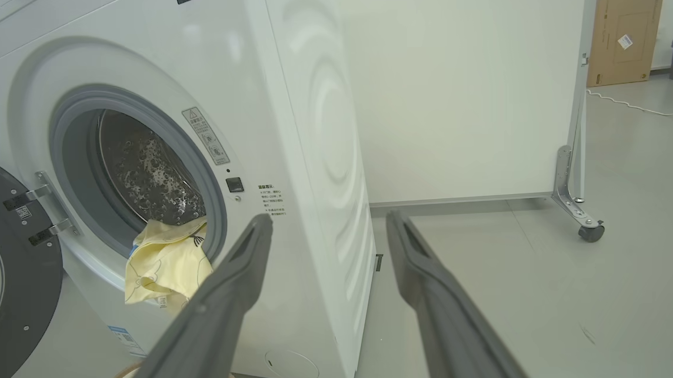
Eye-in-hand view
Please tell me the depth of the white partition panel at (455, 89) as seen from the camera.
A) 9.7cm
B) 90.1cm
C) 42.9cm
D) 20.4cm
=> B) 90.1cm
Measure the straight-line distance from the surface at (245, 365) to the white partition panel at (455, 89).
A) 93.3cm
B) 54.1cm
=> A) 93.3cm
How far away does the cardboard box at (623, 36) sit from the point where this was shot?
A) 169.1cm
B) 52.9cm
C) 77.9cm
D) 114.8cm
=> A) 169.1cm
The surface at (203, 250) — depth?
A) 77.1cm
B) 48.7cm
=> B) 48.7cm
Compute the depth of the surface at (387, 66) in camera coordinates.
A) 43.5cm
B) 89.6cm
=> B) 89.6cm
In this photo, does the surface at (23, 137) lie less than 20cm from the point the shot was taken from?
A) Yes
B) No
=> B) No
